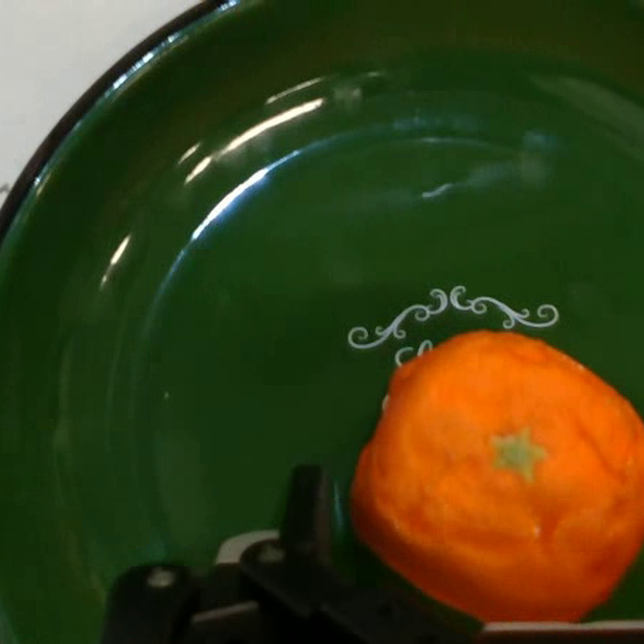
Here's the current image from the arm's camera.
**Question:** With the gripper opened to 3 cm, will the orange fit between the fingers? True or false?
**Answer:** False

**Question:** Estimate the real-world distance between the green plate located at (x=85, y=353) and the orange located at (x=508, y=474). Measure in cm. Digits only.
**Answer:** 11.1

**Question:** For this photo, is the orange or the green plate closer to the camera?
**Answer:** orange

